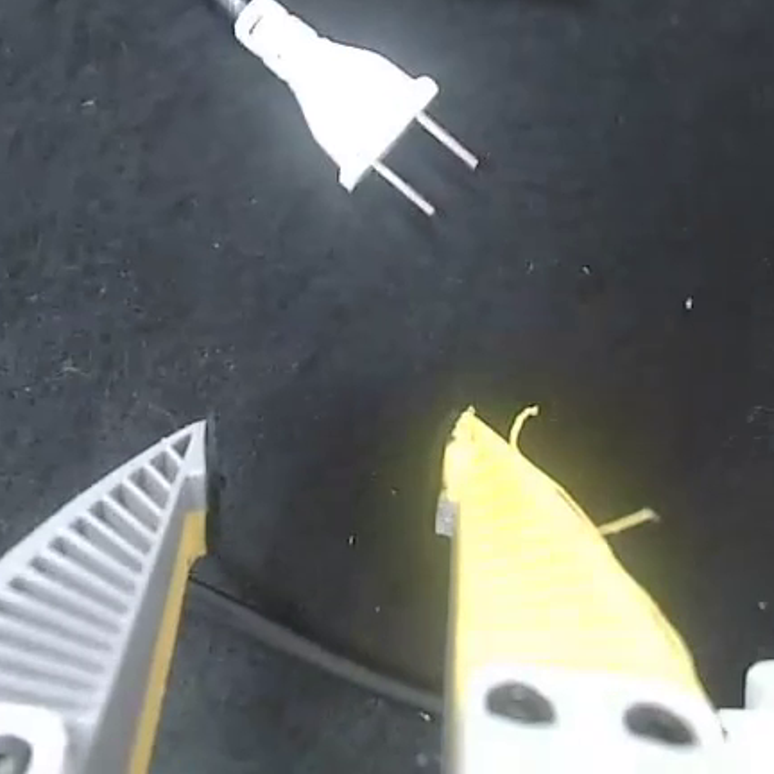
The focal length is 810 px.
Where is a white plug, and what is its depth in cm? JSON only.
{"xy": [359, 101], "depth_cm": 16.8}
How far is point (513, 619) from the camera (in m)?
0.09
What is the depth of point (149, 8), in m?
0.17
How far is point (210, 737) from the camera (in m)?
0.15
